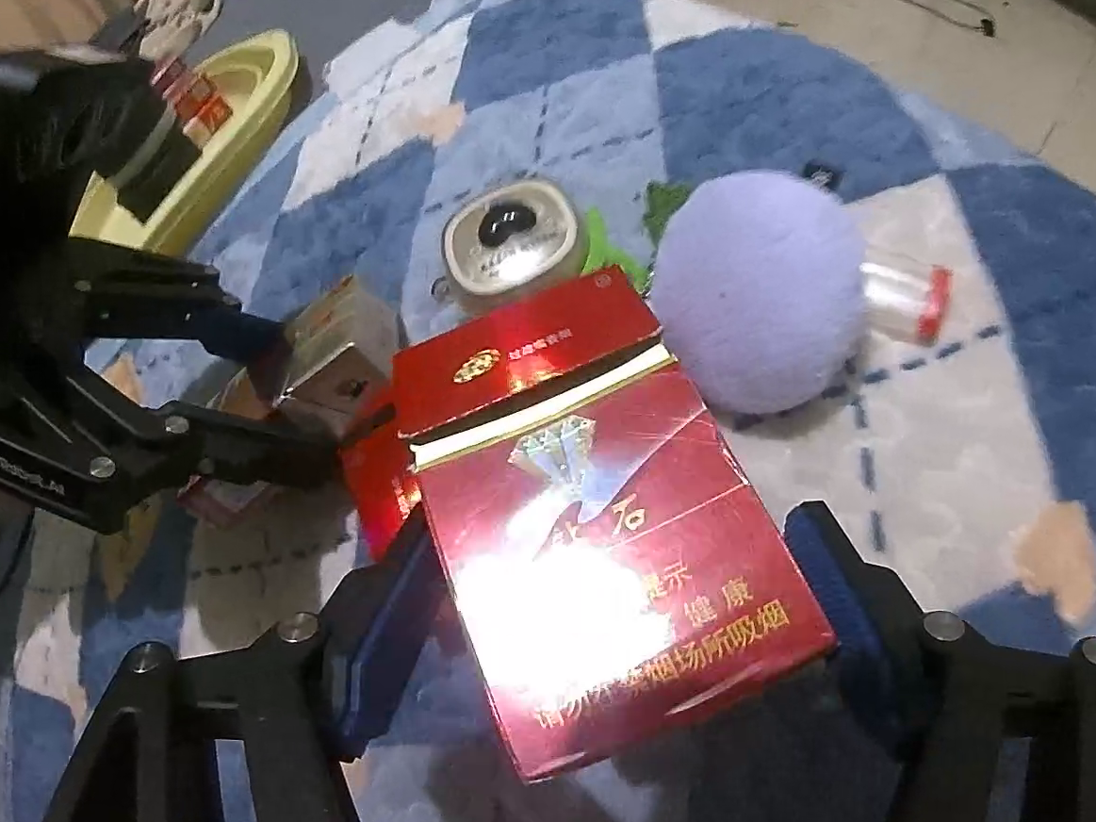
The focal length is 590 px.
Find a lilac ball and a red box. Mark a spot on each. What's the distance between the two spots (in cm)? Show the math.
Lilac ball: at (755, 296), depth: about 13.7 cm
Red box: at (624, 581), depth: about 9.2 cm
Gap across the image: about 6.1 cm
Depth gap = 13.7 - 9.2 = 4.5 cm
Total distance = sqrt(gap across the image^2 + depth gap^2) = sqrt(6.1^2 + 4.5^2) = 7.6 cm
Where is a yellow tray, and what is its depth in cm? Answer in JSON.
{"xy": [253, 74], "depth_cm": 37.1}
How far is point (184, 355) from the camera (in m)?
0.253
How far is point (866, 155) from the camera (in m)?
0.192
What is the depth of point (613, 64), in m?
0.257
